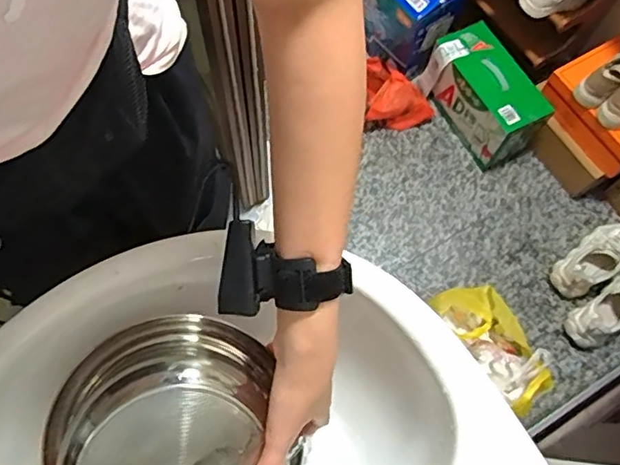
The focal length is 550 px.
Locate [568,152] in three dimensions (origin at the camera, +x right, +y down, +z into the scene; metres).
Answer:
(0.715, -0.225, 1.531)

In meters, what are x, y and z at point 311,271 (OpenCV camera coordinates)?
(0.000, 0.025, 0.364)

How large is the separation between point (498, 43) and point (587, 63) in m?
0.23

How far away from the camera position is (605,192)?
60.87 inches

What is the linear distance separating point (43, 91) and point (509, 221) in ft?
4.68

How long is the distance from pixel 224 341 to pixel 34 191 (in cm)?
21.2

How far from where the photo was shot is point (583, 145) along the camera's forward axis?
1.48 m

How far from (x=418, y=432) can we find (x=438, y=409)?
0.04 m

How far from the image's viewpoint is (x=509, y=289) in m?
1.51

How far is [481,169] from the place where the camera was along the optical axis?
1.62 metres

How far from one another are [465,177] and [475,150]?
0.08m

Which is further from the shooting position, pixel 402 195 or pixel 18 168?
pixel 402 195

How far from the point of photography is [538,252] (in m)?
1.55

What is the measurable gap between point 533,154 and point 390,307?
1.32m

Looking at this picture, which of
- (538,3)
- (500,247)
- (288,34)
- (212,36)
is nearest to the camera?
(288,34)

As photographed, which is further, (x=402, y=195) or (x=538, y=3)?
(x=402, y=195)

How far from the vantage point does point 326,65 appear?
31.3 cm

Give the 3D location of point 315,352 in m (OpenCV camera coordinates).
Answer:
(0.003, 0.081, 0.379)

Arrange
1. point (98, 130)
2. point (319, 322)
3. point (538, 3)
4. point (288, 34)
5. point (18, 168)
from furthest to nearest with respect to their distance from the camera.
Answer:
point (538, 3) > point (98, 130) > point (18, 168) > point (319, 322) > point (288, 34)

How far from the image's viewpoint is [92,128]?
1.550 ft

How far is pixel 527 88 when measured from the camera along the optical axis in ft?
4.76

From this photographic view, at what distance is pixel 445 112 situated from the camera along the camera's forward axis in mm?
1642

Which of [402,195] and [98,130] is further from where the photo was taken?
[402,195]
